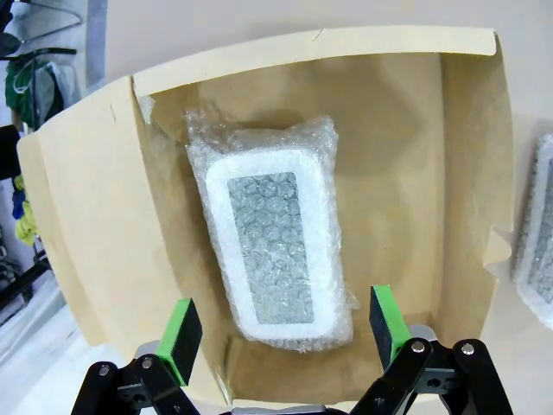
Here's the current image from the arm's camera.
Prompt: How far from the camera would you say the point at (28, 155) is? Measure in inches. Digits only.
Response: 8.5

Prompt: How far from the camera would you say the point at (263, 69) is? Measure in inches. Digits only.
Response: 8.1

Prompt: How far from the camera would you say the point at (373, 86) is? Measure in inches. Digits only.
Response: 7.8

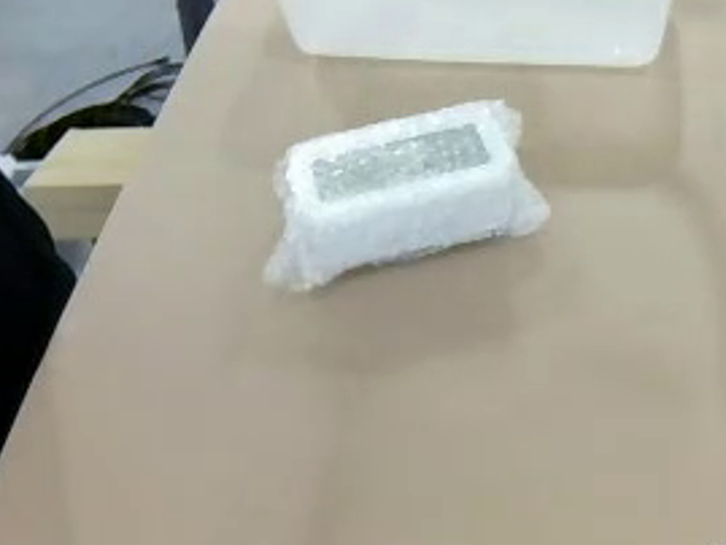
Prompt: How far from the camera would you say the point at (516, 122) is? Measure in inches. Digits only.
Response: 25.9

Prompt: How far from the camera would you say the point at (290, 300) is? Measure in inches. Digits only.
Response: 24.3

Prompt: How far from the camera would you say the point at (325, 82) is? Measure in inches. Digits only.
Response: 30.0

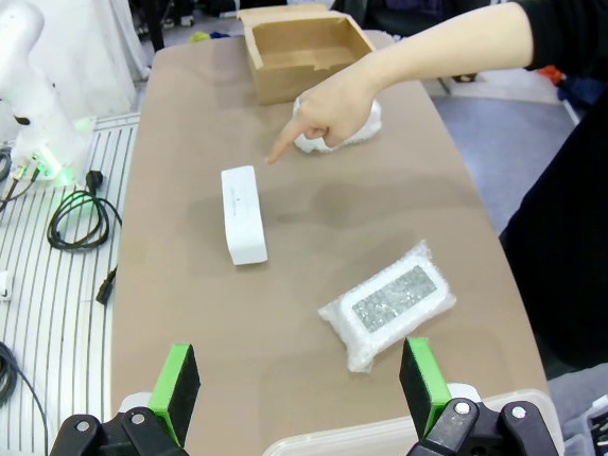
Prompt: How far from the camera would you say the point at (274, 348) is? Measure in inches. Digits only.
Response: 18.7

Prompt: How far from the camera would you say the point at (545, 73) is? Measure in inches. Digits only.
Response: 98.3

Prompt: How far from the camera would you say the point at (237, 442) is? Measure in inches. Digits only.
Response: 16.0

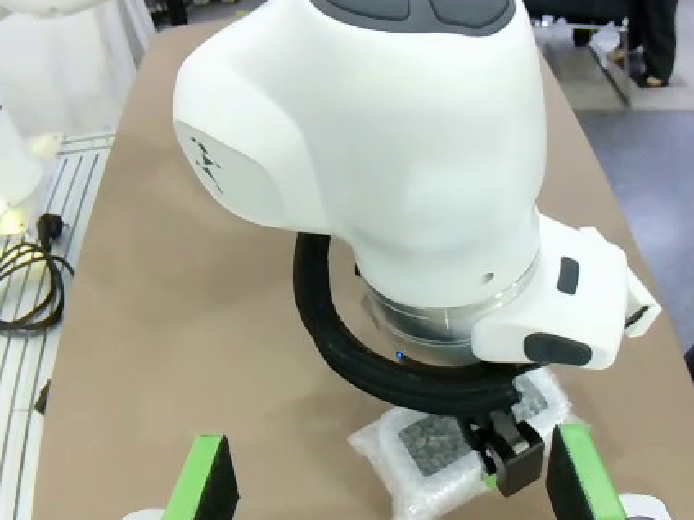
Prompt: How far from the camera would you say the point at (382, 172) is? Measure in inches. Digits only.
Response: 7.5

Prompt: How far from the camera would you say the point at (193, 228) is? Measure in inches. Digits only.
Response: 24.7

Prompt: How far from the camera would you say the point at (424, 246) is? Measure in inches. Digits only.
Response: 8.3

